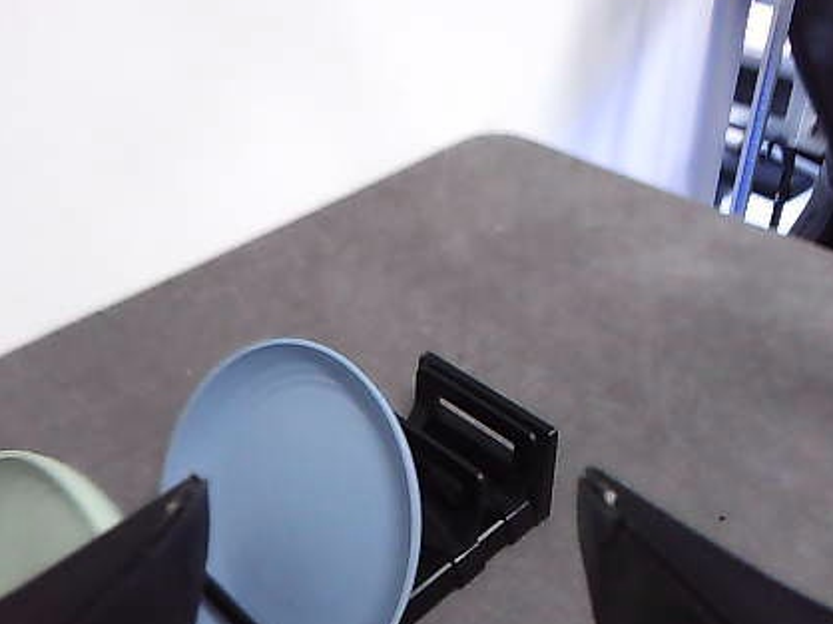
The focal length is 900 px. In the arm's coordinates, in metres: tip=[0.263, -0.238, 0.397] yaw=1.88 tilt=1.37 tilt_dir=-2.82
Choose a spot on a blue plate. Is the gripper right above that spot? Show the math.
Blue plate: pixel (291, 437)
Going straight down, the gripper lands: below the picture
Error right in the picture ≈ -0.066 m
Error up in the picture ≈ 0.308 m
Picture right, in the arm's axes = (cos(yaw), sin(yaw)) = (cos(1.88), sin(1.88)) = (-0.304, 0.953)
Picture up, in the arm's axes = (-sin(yaw), cos(yaw)) = (-0.953, -0.304)
Move = error right × picture right + error up × picture up = -0.066 × (-0.304, 0.953) + 0.308 × (-0.953, -0.304) = (-0.273, -0.157) m
Target = tip + move = (0.263, -0.238) + (-0.273, -0.157) = (-0.010, -0.395) m
Length of the move = √((-0.273)² + (-0.157)²) = 0.315 m
Lined up (within 0.02 m)? 0.315 ≥ 0.02, so no
